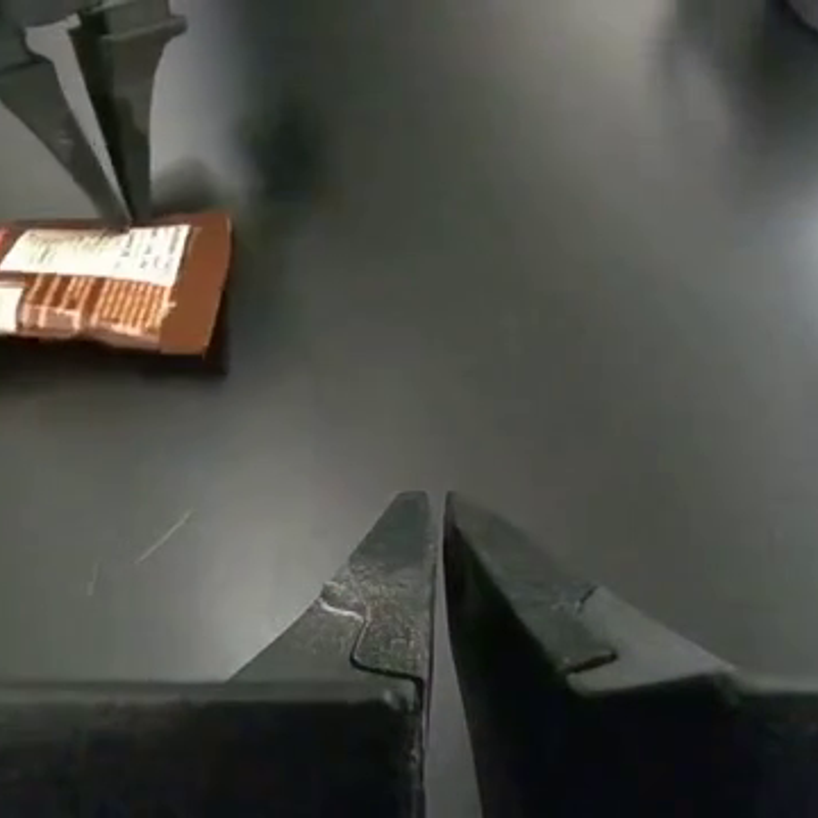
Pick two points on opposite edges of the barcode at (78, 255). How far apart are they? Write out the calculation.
Actual size ≈ 6.5 cm
Edge pixels: (7, 255), (182, 255)
Size in the image = 182 - 7 = 175 px
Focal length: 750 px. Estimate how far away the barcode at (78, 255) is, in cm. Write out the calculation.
Distance from the camera = focal length · actual size / size in the image = 750 · 6.5 / 175 = 27.9 cm
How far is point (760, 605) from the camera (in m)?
0.220
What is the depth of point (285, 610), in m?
0.227
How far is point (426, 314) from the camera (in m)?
0.273
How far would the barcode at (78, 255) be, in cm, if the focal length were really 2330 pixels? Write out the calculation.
Distance from the camera = focal length · actual size / size in the image = 2330 · 6.5 / 175 = 86.5 cm
